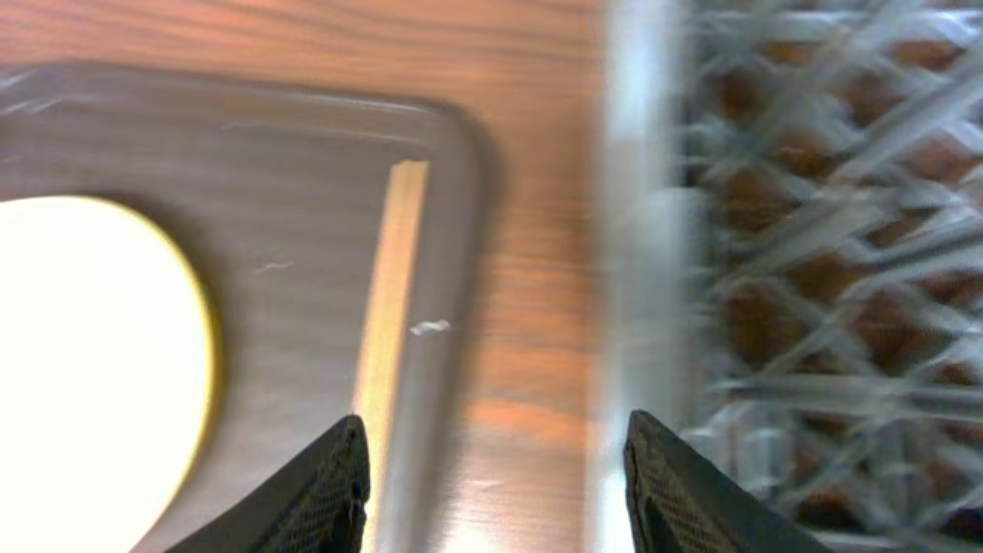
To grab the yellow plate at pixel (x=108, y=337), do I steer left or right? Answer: Left
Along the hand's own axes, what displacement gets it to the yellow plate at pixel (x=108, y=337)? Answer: Left 18.2 centimeters; down 5.5 centimeters; forward 13.0 centimeters
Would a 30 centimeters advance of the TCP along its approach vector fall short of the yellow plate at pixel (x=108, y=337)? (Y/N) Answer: N
